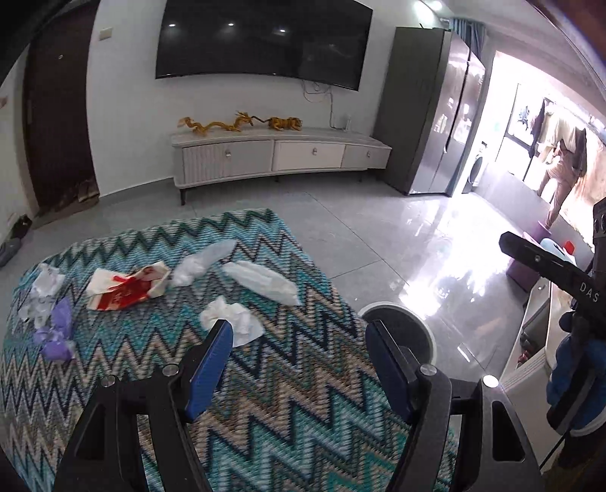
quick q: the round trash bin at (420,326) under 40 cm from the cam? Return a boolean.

false

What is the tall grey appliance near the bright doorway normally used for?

It's a refrigerator, used to keep food and drinks cold.

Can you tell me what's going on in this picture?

A robot's gripper faces a patterned surface scattered with crumpled wrappers and bags, in a living room with a TV, a low cabinet and a fridge.

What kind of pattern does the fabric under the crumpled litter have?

It has a zigzag pattern.

